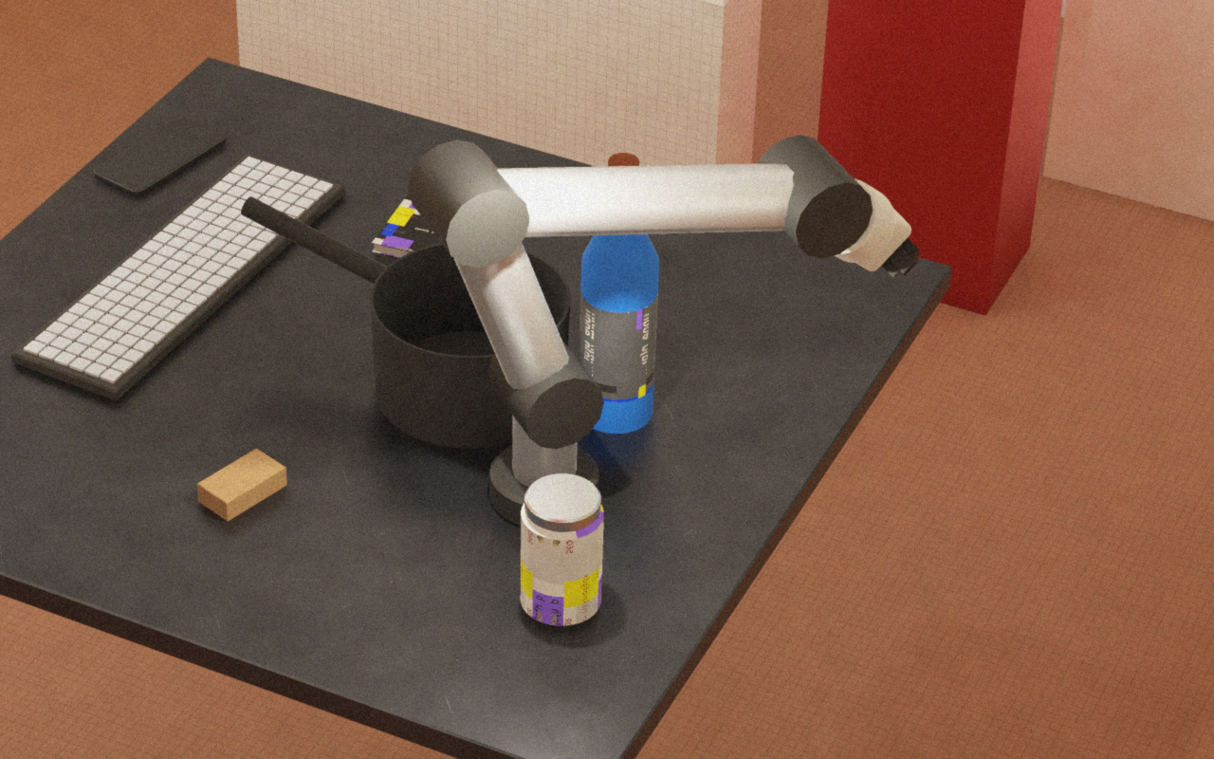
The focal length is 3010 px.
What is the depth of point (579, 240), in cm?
328.9
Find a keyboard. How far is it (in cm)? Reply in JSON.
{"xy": [174, 280], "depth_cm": 318.1}
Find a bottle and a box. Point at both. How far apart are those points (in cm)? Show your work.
Bottle: at (620, 323), depth ~ 293.6 cm
Box: at (242, 484), depth ~ 290.4 cm
Gap across the image ~ 39.7 cm
Depth gap = 293.6 - 290.4 = 3.2 cm
Straight-line distance = sqrt(gap across the image**2 + depth gap**2) = sqrt(39.7**2 + 3.2**2) = 39.8 cm
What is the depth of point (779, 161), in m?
2.77
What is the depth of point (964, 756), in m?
3.78
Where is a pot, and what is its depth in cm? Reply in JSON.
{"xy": [429, 321], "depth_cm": 312.2}
